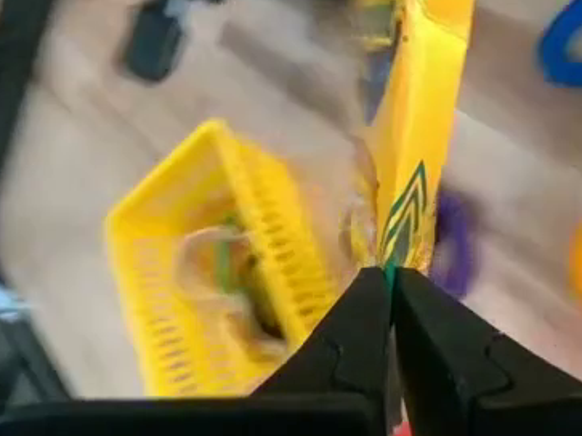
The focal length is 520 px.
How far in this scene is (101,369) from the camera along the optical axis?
44.0 centimetres

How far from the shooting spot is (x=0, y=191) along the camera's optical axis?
0.552m

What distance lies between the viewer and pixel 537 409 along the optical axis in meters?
0.043

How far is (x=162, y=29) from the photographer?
24.2 cm

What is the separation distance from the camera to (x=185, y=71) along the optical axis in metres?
0.370

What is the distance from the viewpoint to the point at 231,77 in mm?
341

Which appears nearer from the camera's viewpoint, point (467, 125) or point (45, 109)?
point (467, 125)

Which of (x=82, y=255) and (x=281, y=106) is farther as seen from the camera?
(x=82, y=255)

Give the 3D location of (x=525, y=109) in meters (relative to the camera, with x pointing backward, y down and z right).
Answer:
(-0.218, -0.048, 0.103)

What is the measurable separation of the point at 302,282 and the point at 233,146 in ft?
0.247

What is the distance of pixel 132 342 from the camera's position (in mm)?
412

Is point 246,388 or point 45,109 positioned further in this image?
point 45,109

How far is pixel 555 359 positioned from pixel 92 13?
16.99 inches

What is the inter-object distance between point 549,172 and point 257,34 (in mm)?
198

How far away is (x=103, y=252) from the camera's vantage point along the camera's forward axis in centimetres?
43.6

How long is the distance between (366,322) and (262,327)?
0.235 meters

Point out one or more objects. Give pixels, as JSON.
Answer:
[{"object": "yellow-and-green crayon box", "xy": [417, 100]}]

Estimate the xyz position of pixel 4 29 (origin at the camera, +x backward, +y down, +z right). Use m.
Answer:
(-0.479, -0.167, -0.251)
